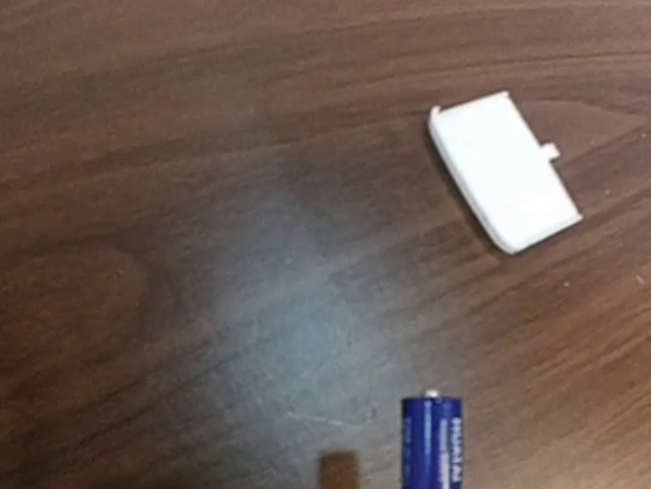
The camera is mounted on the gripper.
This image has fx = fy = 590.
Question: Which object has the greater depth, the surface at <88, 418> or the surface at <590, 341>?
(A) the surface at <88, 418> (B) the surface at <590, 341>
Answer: B

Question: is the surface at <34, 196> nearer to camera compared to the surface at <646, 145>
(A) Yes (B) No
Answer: A

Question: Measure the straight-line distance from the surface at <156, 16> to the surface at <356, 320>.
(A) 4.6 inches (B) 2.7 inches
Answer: A

